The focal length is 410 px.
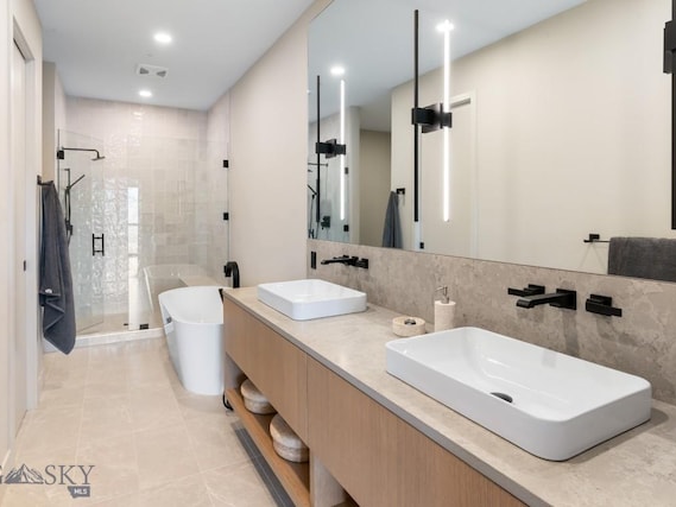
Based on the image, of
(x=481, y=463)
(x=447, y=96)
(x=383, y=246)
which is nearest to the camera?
(x=481, y=463)

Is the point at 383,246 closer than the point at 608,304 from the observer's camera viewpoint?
No

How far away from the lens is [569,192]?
4.26 feet

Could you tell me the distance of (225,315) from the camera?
255 cm

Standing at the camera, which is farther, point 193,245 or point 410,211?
point 193,245

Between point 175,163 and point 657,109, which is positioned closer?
point 657,109

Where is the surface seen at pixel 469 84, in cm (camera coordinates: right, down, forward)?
(51, -66, 163)

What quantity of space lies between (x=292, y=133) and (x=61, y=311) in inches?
84.0

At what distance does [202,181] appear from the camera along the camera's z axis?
4.77 meters

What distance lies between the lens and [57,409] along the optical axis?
109 inches

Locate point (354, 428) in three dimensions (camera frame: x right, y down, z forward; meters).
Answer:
(0.05, 0.50, 1.19)

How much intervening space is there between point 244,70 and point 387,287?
2834 mm

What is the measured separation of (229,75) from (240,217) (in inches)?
54.1

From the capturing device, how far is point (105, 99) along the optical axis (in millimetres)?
4703

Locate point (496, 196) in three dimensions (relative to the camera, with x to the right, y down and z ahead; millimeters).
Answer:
(586, -212, 1550)

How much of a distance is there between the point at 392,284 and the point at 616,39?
1.24 m

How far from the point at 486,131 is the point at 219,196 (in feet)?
11.9

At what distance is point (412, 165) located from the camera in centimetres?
193

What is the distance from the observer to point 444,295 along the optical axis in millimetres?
1619

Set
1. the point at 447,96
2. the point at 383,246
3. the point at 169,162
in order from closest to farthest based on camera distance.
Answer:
1. the point at 447,96
2. the point at 383,246
3. the point at 169,162

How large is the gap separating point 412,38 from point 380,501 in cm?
182

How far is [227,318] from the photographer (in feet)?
8.21

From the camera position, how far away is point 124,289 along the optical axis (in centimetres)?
447
